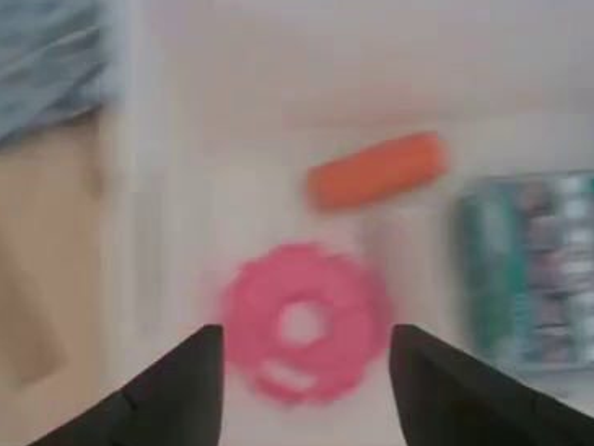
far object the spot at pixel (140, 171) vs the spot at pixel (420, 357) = the spot at pixel (140, 171)
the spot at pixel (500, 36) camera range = 420 mm
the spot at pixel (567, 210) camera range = 397 mm
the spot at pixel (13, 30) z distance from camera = 435 mm
